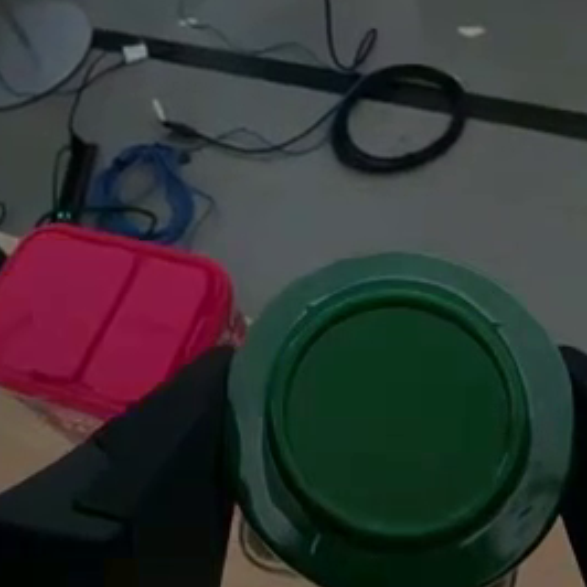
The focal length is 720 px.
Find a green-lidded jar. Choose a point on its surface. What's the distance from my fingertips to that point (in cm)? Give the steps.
Where the fingertips would meet: at (392, 376), depth ≈ 10.9 cm
Green-lidded jar: at (398, 413), depth ≈ 8.4 cm
Ahead = object depth − fingertip depth = 8.4 − 10.9 = -2.5 cm
Right of the fingertips ≈ -0.2 cm
Down from the fingertips ≈ 0.0 cm
Distance = √(ahead² + right² + down²) = √((-2.5)² + (-0.2)² + 0.0²) = 2.5 cm
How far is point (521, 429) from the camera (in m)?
0.082
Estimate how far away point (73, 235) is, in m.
0.197
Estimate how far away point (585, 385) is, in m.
0.089
